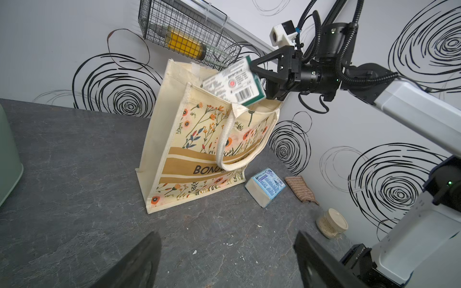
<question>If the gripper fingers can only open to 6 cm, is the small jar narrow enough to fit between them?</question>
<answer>no</answer>
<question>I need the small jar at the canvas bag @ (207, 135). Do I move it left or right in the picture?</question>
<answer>left</answer>
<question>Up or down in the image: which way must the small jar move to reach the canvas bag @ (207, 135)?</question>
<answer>up</answer>
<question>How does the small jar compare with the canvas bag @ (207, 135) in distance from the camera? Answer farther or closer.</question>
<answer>farther</answer>
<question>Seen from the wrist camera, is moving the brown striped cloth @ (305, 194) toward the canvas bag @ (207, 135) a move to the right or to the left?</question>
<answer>left</answer>
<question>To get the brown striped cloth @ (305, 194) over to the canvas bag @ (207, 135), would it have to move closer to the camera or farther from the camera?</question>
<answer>closer</answer>
